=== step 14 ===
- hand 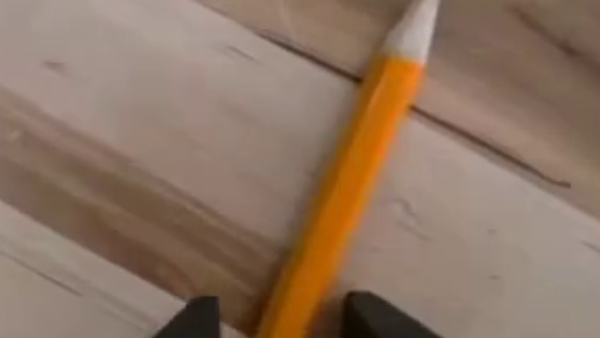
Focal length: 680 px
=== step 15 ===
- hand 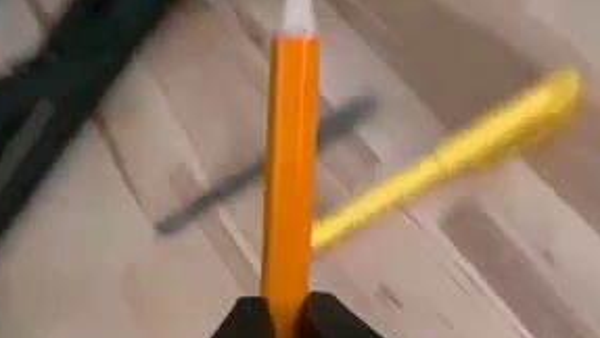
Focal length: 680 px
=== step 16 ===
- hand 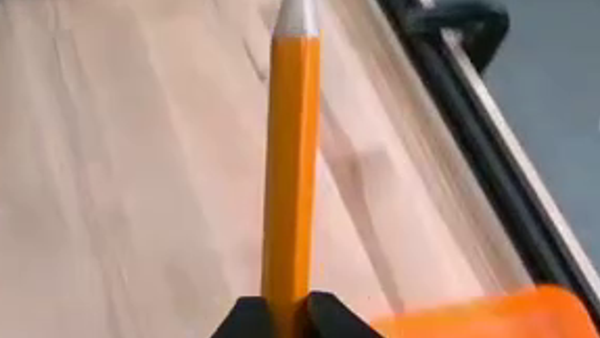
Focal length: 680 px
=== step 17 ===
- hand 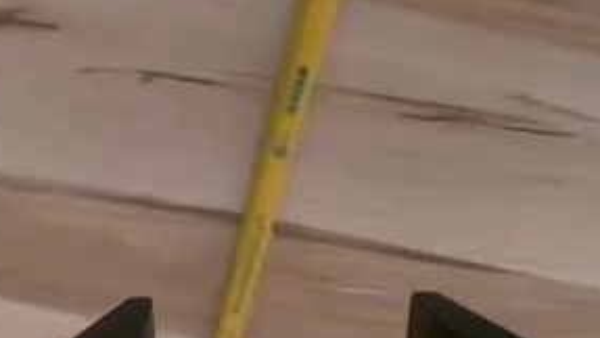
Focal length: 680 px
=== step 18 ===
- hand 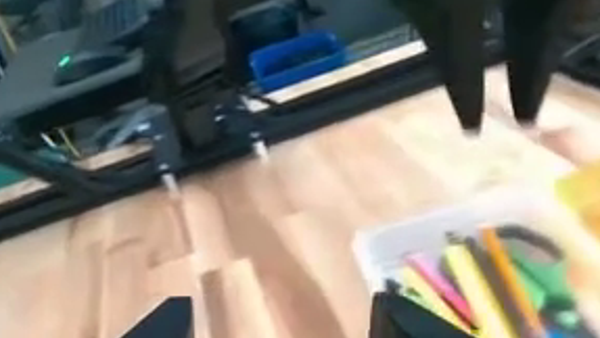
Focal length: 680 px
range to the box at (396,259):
48.6 centimetres
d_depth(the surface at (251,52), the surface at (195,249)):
285.0 centimetres
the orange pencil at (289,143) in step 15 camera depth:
10.1 centimetres
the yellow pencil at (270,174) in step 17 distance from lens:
15.7 centimetres
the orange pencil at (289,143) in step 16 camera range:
10.2 centimetres
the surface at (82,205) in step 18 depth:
74.0 centimetres
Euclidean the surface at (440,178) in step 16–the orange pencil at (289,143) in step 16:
36.5 centimetres
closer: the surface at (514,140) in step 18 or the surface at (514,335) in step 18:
the surface at (514,335) in step 18
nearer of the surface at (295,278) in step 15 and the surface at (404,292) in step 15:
the surface at (295,278) in step 15
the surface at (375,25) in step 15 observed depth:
33.7 centimetres
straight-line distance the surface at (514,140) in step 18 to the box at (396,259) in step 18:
20.4 centimetres
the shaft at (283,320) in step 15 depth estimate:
9.6 centimetres
